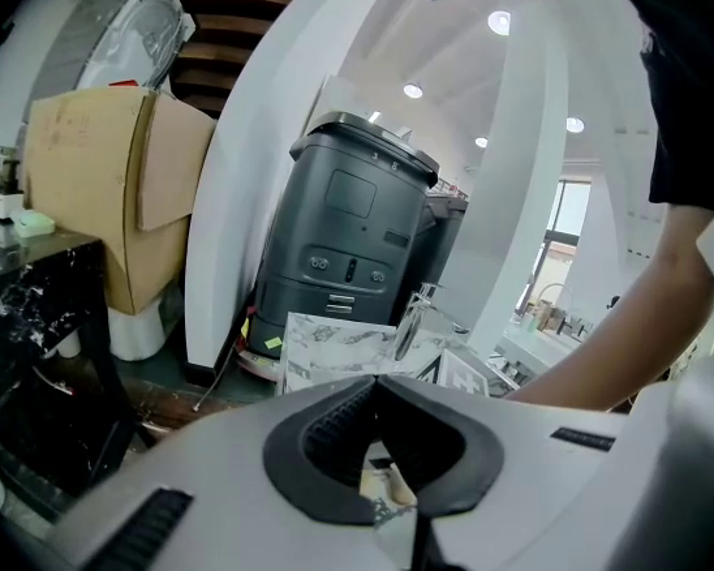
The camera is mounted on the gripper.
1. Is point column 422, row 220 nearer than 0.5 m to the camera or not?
no
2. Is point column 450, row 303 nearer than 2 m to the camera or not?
yes
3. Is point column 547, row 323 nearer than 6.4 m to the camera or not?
yes
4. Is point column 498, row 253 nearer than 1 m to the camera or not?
yes
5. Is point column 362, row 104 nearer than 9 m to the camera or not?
yes
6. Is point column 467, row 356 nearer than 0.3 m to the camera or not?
no
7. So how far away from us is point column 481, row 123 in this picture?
about 3.38 m
